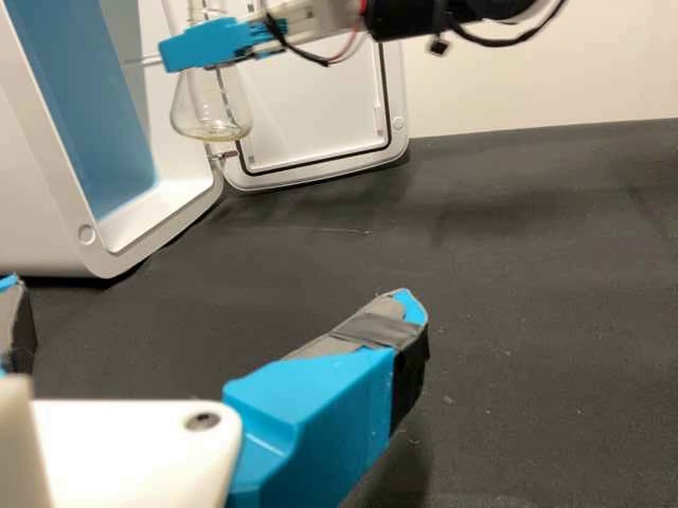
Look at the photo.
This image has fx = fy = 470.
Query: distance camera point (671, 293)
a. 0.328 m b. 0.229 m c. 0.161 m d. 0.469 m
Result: a
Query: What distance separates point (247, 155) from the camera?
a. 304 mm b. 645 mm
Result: b
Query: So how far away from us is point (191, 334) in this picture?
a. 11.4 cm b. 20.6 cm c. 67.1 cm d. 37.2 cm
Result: d
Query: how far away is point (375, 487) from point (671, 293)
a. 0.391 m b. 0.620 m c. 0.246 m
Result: c
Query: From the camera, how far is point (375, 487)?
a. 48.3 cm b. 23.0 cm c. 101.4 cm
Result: b
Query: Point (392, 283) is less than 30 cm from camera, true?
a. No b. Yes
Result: a
